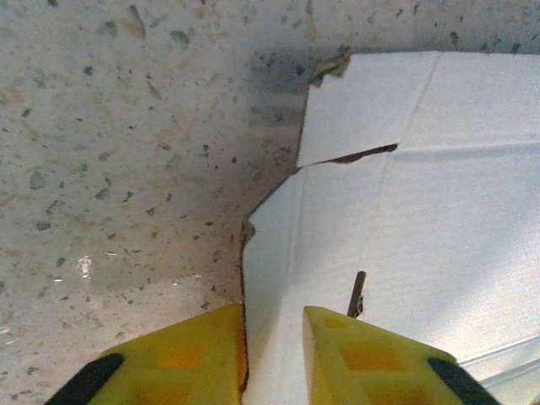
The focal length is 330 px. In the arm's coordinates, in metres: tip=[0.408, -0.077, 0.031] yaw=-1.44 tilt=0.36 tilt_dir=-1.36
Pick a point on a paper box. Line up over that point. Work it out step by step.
Paper box: at (439, 211)
Going straight down, the gripper lands at: (253, 278)
Offset right in the picture ≈ 0.074 m
Offset up in the picture ≈ 0.012 m
Picture right, in the arm's axes = (cos(yaw), sin(yaw)) = (cos(-1.44), sin(-1.44)) = (0.130, -0.991)
Picture up, in the arm's axes = (-sin(yaw), cos(yaw)) = (0.991, 0.130)
Move = offset right × picture right + offset up × picture up = 0.074 × (0.130, -0.991) + 0.012 × (0.991, 0.130) = (0.022, -0.072) m
Goal = tip + move = (0.408, -0.077) + (0.022, -0.072) = (0.430, -0.149) m
Distance to move = √(0.022² + (-0.072)²) = 0.075 m
Already lined up (within 0.02 m)? 0.075 ≥ 0.02, so no
